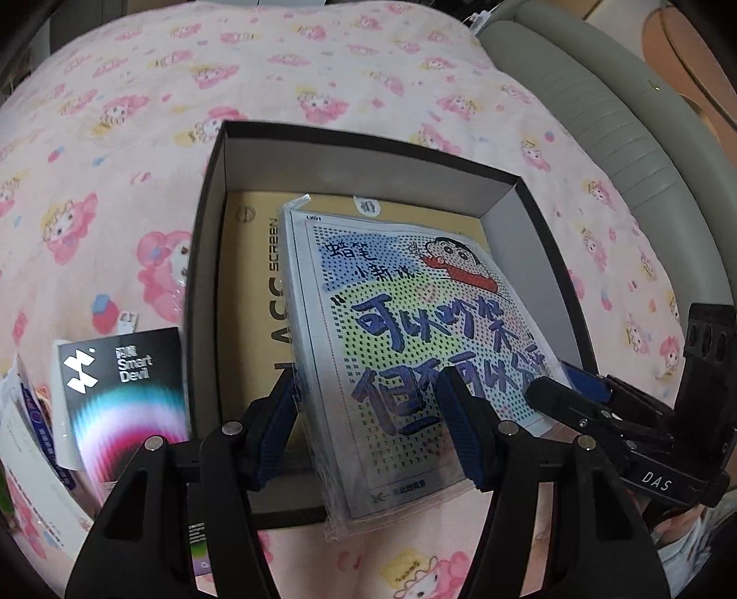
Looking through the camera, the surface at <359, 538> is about 16 centimetres away.
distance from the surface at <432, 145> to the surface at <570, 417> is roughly 41 centimetres
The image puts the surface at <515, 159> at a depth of 41 centimetres.
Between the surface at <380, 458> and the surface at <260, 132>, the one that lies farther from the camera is the surface at <260, 132>.
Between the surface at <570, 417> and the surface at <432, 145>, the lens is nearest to the surface at <570, 417>.
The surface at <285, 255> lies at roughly 14 centimetres from the camera.
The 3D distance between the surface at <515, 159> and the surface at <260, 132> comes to 44 centimetres.
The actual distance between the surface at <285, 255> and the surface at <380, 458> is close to 11 centimetres.
